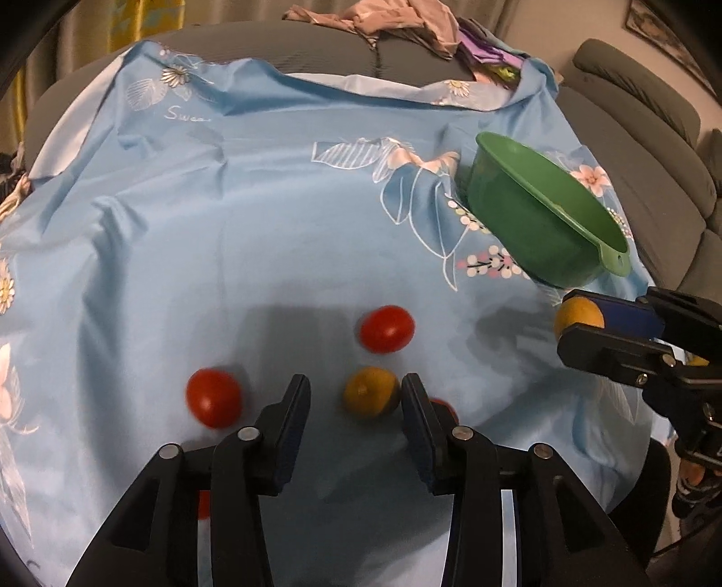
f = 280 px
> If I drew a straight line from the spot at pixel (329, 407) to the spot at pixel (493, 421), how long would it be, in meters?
Roughly 0.092 m.
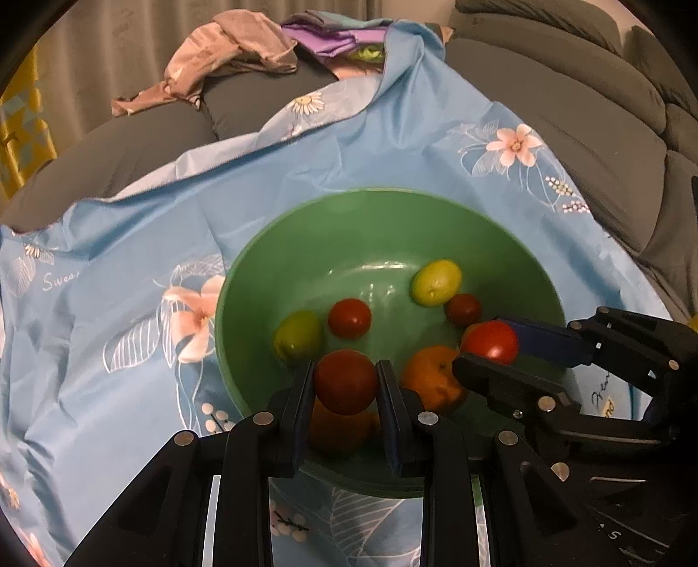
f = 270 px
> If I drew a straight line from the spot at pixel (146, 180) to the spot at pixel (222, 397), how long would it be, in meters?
Roughly 0.384 m.
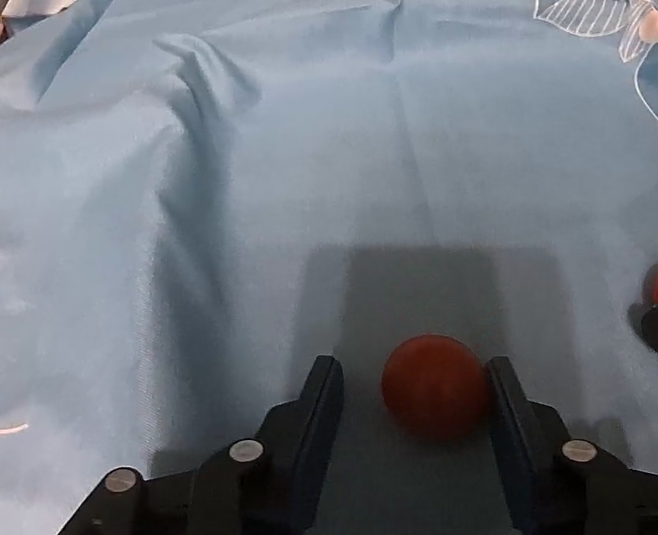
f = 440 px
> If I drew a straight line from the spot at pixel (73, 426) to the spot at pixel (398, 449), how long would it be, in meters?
Roughly 0.106 m.
